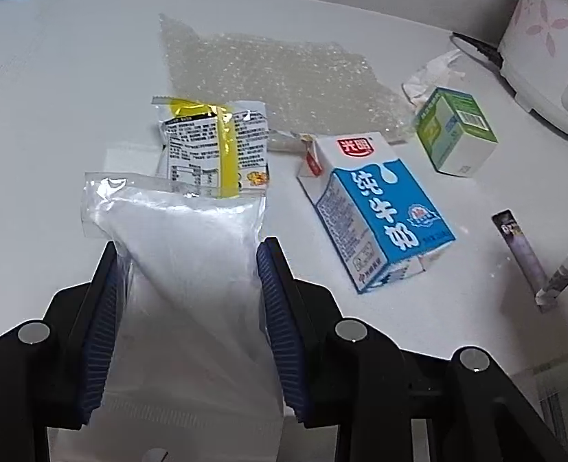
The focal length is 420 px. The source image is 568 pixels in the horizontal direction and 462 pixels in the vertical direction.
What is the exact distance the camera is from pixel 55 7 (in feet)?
1.341

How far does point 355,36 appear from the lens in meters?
0.521

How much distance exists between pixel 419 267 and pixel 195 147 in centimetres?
18.1

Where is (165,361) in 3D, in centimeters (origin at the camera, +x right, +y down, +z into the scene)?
(-3.4, 4.1, 12.1)

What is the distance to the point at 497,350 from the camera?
0.922 ft

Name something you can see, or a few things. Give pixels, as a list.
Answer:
- clear plastic bag (186, 300)

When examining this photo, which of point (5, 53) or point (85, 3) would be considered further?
point (85, 3)

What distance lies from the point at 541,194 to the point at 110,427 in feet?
1.539

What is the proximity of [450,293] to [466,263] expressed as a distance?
0.038 meters

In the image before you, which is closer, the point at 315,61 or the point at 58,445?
the point at 58,445

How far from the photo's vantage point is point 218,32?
0.443 meters

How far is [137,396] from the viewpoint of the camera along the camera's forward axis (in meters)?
0.115

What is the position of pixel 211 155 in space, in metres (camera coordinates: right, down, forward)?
(-0.051, -0.054, 0.292)

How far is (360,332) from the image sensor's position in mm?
83

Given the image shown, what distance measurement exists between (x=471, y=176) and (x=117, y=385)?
372mm

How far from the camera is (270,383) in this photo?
126mm

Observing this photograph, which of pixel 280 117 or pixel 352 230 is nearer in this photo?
pixel 352 230

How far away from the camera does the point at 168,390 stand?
118 millimetres
